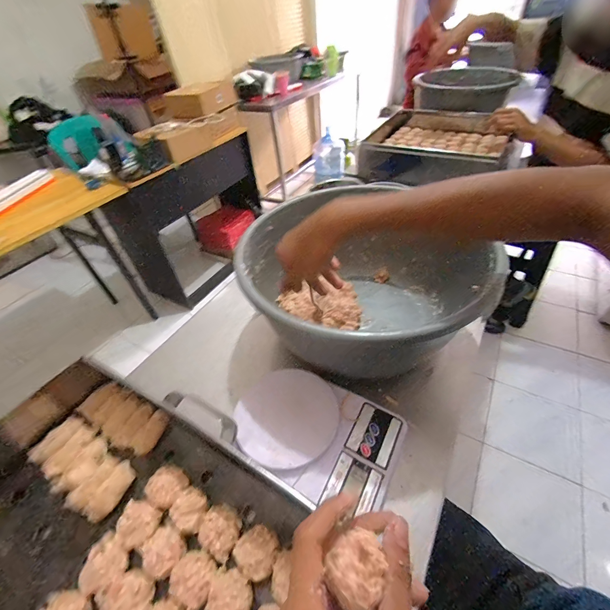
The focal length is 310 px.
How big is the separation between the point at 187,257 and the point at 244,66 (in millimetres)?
1352

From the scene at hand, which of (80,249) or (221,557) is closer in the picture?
(221,557)

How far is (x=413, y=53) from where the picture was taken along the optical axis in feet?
5.354

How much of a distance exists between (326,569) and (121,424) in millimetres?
356

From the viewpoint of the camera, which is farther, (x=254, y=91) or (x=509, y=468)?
(x=254, y=91)

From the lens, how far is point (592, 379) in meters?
1.307

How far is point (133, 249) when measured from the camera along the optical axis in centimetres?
174.6

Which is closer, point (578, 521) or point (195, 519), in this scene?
point (195, 519)

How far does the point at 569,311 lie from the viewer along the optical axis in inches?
61.71

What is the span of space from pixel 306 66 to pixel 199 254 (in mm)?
1547

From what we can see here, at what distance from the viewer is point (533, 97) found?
1.403 m

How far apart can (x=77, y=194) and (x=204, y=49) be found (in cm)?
135.1

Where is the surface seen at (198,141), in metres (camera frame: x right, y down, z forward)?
(-0.510, -0.783, 1.465)

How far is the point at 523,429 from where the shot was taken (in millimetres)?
1175

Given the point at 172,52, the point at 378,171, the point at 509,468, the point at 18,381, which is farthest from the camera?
the point at 172,52

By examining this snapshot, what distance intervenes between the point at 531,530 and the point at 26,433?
141.0 cm

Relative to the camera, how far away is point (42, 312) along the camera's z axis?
175.3 cm

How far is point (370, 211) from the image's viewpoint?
22.74 inches

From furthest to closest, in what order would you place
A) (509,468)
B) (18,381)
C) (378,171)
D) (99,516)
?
1. (18,381)
2. (509,468)
3. (378,171)
4. (99,516)

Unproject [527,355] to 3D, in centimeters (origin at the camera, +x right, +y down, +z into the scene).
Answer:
(104.5, 23.5, 143.5)

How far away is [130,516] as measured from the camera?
0.346 meters

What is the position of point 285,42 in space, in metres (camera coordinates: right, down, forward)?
(-0.148, -1.939, 2.264)

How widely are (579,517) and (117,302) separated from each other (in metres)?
2.359
